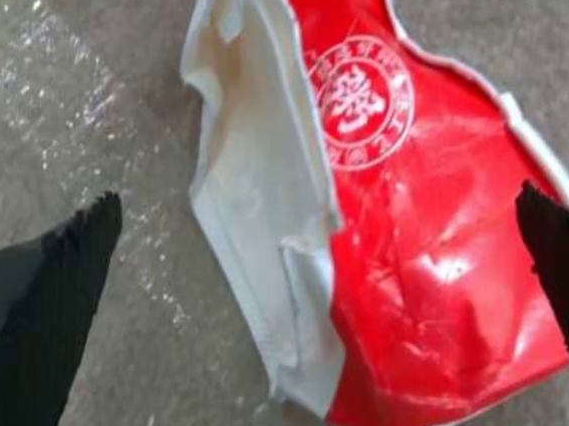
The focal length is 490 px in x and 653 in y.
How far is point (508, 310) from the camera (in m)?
0.132
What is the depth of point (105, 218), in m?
0.117
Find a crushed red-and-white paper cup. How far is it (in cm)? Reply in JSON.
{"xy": [392, 231], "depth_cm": 14.0}
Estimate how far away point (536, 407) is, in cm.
15.9
